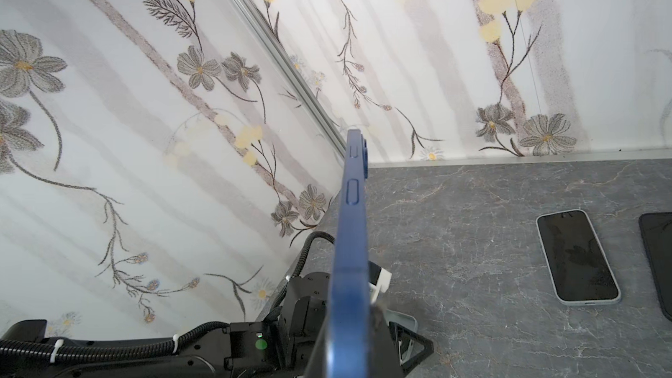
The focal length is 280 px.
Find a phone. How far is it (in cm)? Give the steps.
Position in the image: (584, 281)
Opposite edges: (564, 211), (591, 304)
Apparent size = √((591 - 564)² + (304 - 211)²) = 97 px
True size ≈ 14.7 cm
Distance from the camera = focal length · true size / apparent size = 280 · 14.7 / 97 = 42.4 cm
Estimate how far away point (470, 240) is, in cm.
56.6
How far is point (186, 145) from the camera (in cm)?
68.7
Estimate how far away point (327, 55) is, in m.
0.778
